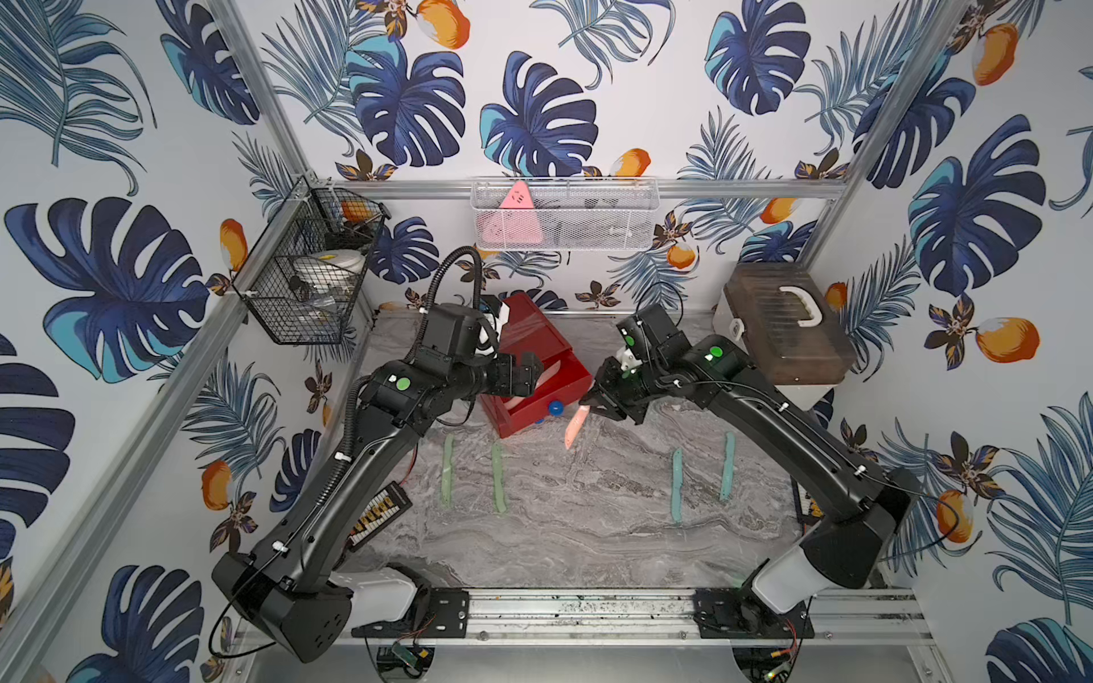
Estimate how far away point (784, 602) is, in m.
0.611
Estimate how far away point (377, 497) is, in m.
0.887
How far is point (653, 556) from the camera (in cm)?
83.1
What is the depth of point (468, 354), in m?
0.536
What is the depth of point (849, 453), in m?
0.453
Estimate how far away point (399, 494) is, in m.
0.887
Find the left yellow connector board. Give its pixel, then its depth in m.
(402, 502), 0.876 m
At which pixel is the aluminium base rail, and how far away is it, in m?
(497, 617), 0.772 m
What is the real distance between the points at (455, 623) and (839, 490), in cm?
64.9
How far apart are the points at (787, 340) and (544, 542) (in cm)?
69.6
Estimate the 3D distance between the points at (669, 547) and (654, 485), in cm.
12.6
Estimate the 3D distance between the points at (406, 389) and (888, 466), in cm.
93.1
